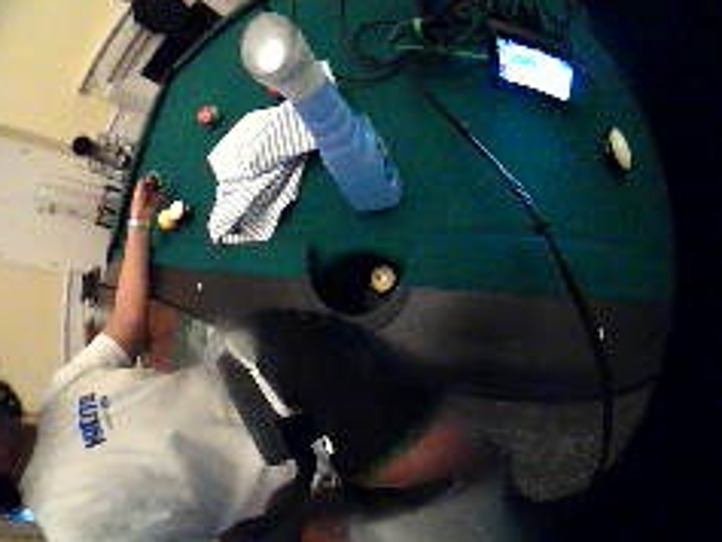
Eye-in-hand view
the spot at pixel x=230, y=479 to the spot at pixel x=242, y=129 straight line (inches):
24
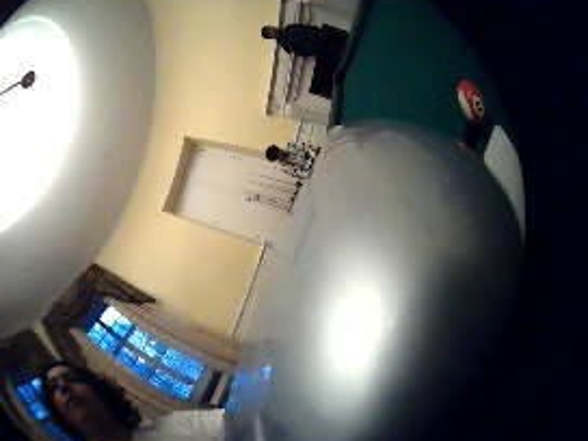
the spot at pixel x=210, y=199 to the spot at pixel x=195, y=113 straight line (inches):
64
